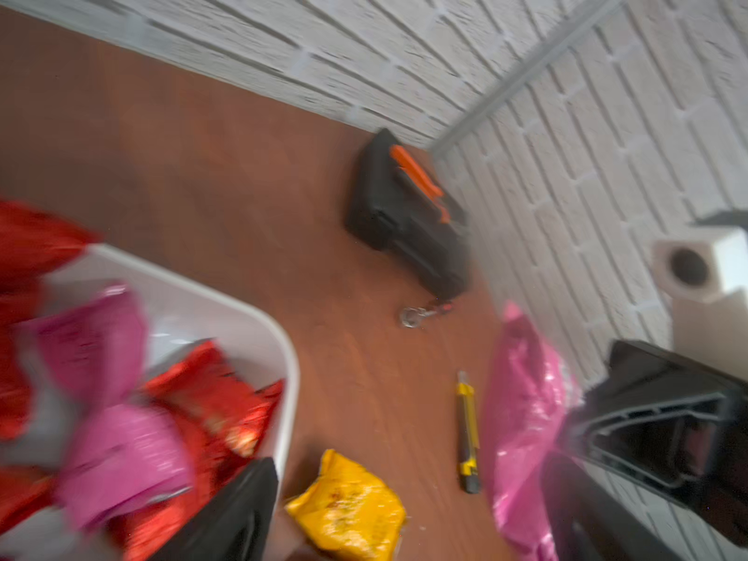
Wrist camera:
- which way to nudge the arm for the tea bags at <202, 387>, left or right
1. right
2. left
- 2.
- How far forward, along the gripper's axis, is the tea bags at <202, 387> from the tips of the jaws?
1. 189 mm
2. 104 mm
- 2.
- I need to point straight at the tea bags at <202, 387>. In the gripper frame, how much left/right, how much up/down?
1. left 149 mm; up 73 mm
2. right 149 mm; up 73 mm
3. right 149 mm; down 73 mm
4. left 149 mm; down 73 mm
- 4.
